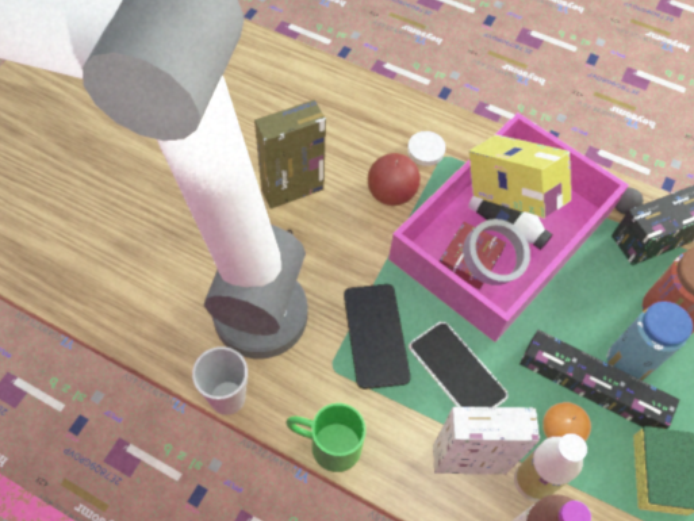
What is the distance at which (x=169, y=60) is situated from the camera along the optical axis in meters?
0.60

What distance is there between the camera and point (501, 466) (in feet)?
3.17

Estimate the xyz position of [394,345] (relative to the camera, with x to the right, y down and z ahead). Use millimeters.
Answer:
(67, 121, 1080)

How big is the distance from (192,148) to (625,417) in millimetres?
699

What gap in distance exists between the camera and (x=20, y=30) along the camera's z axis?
2.250ft

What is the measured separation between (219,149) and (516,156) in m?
0.50

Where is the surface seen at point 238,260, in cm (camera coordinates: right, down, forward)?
(-12.7, 0.0, 88.3)

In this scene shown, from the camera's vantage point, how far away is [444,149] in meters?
1.24

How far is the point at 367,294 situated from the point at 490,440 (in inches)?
12.80

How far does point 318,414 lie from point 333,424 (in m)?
0.09

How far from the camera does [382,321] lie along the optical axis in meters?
1.10

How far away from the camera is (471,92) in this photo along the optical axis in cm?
243.3

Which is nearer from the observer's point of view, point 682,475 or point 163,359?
point 682,475

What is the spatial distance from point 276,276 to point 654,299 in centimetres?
53.6

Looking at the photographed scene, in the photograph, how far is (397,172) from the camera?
1147 millimetres

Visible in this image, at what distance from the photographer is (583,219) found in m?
1.20

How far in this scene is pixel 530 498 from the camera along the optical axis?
0.99 metres

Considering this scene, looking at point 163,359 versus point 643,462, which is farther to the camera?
point 163,359

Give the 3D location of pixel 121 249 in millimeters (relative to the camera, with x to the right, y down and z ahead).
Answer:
(-347, -17, 1147)

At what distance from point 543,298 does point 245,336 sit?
44.1cm
